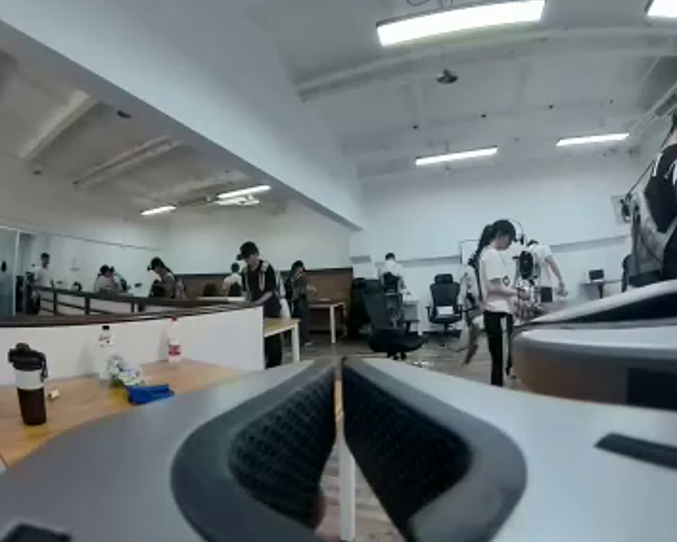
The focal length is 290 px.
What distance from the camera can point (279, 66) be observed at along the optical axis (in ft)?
8.339

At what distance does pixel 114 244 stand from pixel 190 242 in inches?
59.39

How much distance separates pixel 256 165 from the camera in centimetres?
224.1

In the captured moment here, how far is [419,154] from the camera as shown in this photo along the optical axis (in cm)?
431.0

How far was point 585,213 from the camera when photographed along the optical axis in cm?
423.1

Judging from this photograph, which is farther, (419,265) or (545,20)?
(419,265)

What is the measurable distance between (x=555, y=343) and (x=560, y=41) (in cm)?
379.4

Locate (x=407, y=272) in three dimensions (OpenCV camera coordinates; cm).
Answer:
(125.2, 5.2, 522.7)

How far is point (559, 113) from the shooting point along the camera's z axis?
134.51 inches

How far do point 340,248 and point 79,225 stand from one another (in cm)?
486.2

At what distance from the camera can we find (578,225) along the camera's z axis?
168.86 inches

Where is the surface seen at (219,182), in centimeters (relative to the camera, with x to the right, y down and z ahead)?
(-224.1, -160.9, 500.2)

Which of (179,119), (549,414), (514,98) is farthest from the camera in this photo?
(514,98)

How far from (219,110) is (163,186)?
4.210m

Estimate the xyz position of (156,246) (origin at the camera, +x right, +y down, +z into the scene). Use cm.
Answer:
(-355.0, -38.9, 508.9)

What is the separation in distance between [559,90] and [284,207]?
16.699 ft

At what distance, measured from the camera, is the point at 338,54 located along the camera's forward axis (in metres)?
2.560

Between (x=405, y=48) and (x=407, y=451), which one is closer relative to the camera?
(x=407, y=451)

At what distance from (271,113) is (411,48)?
1593 millimetres

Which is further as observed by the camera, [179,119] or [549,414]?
[179,119]

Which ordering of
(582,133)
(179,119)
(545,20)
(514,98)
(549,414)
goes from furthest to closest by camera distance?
(582,133) → (514,98) → (545,20) → (179,119) → (549,414)

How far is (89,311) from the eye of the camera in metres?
3.204

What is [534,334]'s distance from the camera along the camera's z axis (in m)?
0.121
